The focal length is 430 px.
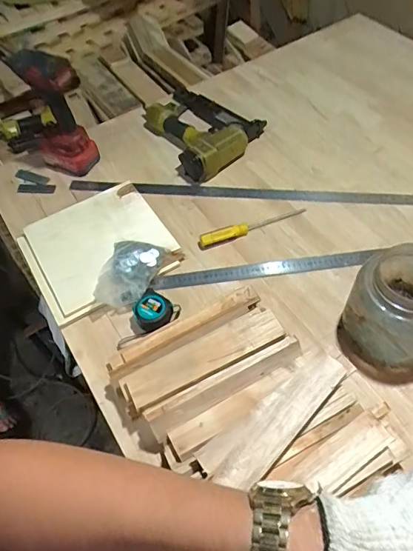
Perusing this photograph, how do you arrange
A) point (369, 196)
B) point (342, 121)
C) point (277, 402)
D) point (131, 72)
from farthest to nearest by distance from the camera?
point (131, 72)
point (342, 121)
point (369, 196)
point (277, 402)

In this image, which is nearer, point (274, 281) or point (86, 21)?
point (274, 281)

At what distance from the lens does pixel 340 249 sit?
0.779m

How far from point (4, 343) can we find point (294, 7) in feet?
5.823

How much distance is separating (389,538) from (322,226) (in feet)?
2.117

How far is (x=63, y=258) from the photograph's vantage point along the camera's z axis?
0.801 meters

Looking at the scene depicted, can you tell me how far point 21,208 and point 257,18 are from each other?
40.94 inches

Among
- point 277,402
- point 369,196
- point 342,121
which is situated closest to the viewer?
point 277,402

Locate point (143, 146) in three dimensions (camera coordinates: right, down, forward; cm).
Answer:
(-14.0, -28.6, 95.3)

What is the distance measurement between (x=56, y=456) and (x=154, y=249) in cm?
49.4

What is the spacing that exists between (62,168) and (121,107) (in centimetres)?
25.5

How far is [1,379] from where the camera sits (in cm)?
141.2

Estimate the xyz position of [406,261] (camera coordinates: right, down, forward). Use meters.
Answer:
(0.316, -0.023, 0.679)

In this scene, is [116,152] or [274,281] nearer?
[274,281]

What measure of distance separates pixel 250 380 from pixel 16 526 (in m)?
0.399

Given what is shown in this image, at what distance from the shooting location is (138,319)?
707 millimetres

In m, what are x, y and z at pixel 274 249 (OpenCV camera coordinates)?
(0.126, -0.049, 0.795)

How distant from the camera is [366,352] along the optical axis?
67.1cm

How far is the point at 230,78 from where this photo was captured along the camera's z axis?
1022mm

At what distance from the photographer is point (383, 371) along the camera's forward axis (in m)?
0.657

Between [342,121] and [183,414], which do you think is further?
[342,121]

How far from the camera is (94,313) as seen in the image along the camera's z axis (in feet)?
2.452

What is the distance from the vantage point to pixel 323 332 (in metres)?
0.692
